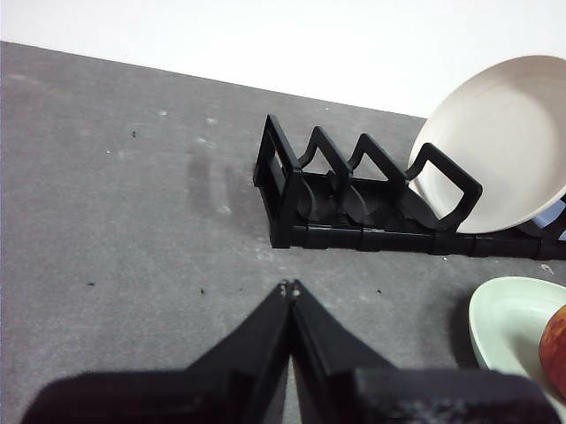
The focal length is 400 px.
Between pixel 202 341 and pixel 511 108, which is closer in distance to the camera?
pixel 202 341

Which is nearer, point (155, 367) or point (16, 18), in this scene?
point (155, 367)

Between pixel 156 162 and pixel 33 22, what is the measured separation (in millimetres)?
400

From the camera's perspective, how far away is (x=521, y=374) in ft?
0.968

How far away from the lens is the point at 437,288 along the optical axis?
1.194ft

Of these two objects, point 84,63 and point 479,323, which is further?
point 84,63

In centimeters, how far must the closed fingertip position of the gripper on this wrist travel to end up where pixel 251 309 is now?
16.3

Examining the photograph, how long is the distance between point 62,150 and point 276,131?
0.699ft

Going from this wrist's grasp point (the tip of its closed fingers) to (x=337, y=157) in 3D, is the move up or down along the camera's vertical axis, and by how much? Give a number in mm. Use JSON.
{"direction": "up", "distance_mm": 77}

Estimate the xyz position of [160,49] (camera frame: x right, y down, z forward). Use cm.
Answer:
(-21.6, -27.5, 67.8)

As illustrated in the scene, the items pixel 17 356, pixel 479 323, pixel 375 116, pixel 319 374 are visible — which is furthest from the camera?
pixel 375 116

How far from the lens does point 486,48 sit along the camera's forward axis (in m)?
0.787

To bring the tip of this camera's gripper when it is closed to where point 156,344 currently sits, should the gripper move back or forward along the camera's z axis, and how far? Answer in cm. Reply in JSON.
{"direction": "forward", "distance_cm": 11.3}

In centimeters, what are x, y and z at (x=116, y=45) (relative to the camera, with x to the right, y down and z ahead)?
(-28.4, -27.5, 66.2)

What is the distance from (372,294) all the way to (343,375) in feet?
0.934

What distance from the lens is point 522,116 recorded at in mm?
428

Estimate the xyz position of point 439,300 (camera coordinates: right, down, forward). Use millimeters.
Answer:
(130, 77, 350)

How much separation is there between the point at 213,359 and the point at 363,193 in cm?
40.7

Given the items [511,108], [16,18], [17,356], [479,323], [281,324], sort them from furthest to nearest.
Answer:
1. [16,18]
2. [511,108]
3. [479,323]
4. [17,356]
5. [281,324]

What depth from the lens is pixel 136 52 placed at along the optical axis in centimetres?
67.3

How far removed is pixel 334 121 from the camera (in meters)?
0.689

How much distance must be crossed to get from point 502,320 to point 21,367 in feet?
1.128

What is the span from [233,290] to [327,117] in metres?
0.471

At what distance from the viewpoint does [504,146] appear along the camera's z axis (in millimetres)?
431

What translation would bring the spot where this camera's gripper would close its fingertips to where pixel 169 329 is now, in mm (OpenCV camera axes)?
(-77, 48, 125)

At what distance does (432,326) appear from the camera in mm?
320

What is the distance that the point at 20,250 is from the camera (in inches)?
11.05
